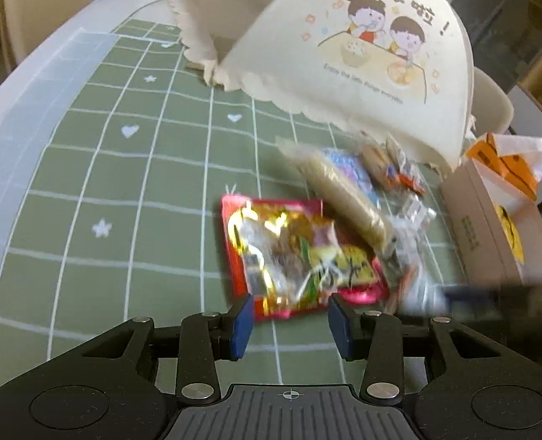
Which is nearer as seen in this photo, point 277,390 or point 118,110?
point 277,390

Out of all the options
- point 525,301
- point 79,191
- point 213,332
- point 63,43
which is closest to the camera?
point 213,332

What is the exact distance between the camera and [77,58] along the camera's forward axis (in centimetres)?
28.8

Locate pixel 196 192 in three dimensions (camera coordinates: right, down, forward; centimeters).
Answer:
(-5.8, -2.1, 23.9)

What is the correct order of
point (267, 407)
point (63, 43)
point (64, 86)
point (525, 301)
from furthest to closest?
point (63, 43)
point (64, 86)
point (525, 301)
point (267, 407)

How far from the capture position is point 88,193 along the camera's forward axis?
20.4 centimetres

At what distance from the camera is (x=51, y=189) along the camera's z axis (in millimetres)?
194

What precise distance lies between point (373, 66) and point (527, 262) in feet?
1.28

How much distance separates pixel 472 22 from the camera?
1.29 metres

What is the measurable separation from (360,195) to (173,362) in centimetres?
19.1

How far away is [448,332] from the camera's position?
75 millimetres

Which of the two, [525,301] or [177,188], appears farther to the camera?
[177,188]

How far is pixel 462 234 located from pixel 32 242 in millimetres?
429

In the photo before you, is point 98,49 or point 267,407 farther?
point 98,49

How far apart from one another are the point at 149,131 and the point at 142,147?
0.070 feet

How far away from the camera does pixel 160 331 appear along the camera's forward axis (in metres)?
0.09

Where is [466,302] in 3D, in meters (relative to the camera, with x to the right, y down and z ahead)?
(0.115, 0.049, 0.155)

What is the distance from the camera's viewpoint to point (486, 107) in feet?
2.96

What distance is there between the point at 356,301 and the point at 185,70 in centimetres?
31.2

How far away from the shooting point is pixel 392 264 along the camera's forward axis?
242 mm

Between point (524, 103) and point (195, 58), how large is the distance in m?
1.47

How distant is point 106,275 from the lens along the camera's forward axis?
0.18 metres

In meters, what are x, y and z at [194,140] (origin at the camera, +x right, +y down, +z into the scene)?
(-0.069, -0.071, 0.271)
